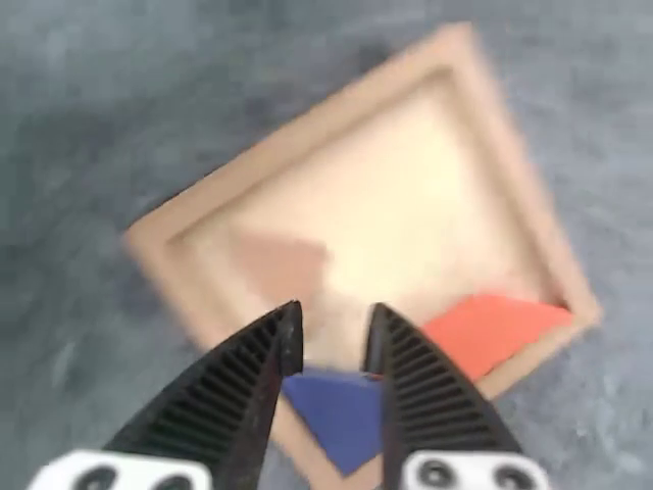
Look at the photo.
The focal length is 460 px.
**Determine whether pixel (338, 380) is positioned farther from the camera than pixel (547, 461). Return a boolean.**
false

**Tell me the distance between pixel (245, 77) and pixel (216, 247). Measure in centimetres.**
5.5 centimetres

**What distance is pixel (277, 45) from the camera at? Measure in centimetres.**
14.5 centimetres

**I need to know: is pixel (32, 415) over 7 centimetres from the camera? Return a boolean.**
true

